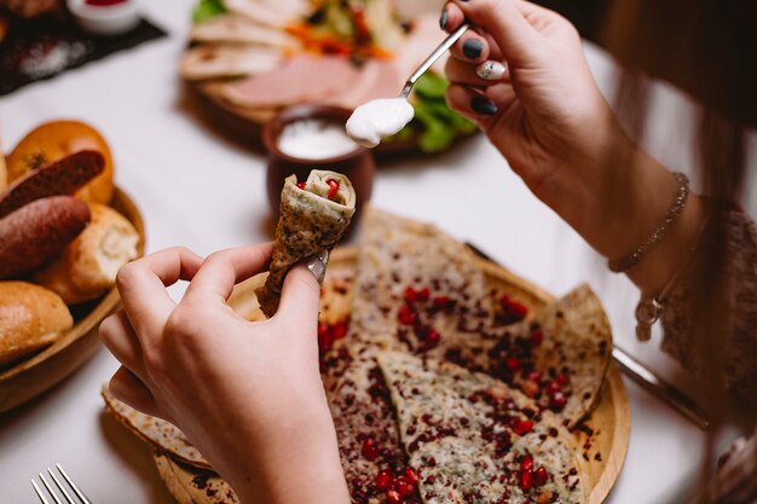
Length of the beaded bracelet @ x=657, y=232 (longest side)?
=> 6.6 cm.
